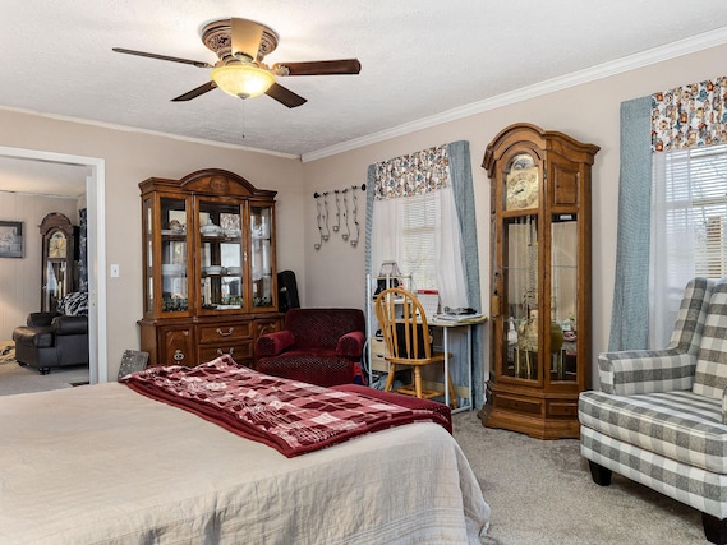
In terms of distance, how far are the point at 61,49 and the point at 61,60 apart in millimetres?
197

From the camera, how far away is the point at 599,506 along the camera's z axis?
2.52 meters

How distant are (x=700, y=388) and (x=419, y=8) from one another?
239 centimetres

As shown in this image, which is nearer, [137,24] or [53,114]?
[137,24]

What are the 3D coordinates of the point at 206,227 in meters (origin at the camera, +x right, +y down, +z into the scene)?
(-1.43, -0.41, 4.88)

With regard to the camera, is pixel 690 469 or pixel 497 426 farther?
pixel 497 426

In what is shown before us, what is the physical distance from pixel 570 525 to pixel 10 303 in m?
8.11

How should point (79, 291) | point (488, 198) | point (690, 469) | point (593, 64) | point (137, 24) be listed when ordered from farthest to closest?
point (79, 291)
point (488, 198)
point (593, 64)
point (137, 24)
point (690, 469)

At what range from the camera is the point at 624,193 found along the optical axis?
11.4 ft

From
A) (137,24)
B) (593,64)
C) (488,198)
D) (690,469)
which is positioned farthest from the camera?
(488,198)

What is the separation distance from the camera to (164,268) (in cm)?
465

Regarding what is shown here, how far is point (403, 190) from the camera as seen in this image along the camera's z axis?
4.87m

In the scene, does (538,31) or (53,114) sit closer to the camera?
(538,31)

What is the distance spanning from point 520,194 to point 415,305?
109cm

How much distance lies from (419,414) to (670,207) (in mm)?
2302

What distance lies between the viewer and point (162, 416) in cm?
201

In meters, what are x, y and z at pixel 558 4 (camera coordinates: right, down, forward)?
(0.97, -1.33, 2.70)

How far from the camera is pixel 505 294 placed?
3.84 m

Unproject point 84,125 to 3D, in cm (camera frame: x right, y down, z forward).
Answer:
(-235, -124, 450)

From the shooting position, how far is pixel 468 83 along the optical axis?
150 inches

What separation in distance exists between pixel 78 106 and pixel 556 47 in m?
3.46

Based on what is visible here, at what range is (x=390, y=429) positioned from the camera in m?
1.82

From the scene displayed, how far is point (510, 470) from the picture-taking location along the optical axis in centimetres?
296
